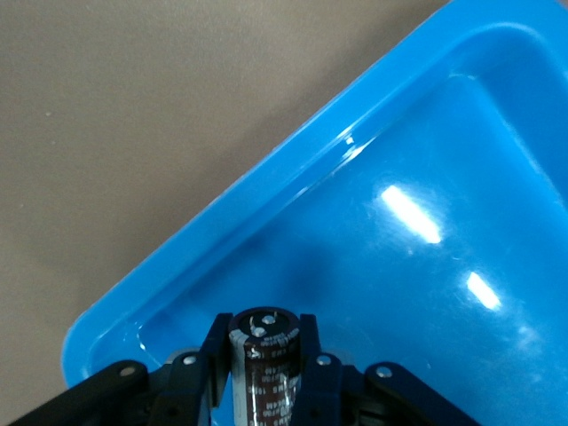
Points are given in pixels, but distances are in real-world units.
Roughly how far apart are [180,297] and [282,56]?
128 mm

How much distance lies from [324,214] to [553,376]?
0.153m

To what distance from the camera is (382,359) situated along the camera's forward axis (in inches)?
7.21

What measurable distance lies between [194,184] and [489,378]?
0.186 m

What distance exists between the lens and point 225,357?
14.0cm

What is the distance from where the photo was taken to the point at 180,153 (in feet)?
0.541

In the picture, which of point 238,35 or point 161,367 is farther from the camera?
point 238,35

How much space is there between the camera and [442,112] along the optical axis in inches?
6.14

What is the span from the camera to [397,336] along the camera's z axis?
180mm

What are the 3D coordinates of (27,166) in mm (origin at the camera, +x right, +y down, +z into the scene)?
(-128, -25, 168)

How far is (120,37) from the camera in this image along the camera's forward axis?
15.5 cm

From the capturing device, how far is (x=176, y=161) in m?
0.166

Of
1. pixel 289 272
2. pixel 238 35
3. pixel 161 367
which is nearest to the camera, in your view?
pixel 161 367

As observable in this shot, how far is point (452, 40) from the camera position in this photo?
0.121m

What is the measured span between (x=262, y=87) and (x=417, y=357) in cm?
15.9

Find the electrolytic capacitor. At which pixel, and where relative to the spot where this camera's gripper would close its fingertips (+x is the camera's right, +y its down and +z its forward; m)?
(264, 367), offset (0.002, -0.006, -0.037)

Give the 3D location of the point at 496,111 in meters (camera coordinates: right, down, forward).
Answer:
(0.095, -0.048, 0.155)

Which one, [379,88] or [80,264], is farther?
[80,264]
